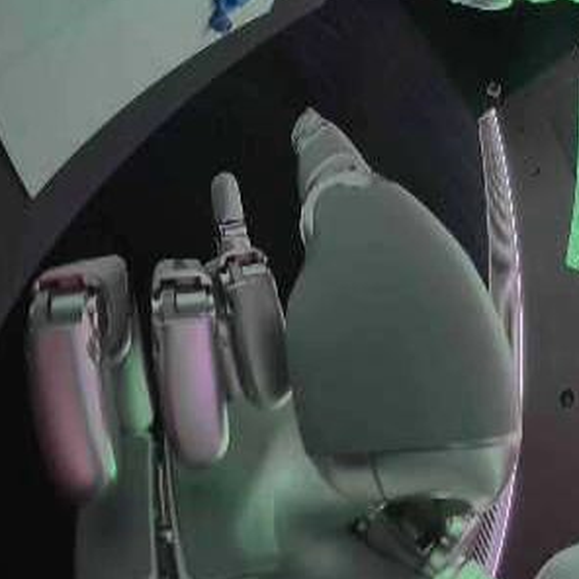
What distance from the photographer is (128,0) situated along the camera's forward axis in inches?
4.42

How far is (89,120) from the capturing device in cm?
16.4

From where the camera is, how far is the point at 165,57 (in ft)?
0.66

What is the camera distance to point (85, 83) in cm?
13.2

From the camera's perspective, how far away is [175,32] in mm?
183

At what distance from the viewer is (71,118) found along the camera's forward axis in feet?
0.47

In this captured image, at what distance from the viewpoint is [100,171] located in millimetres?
239

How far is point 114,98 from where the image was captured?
17.6 cm

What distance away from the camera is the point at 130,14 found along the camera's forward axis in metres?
0.12
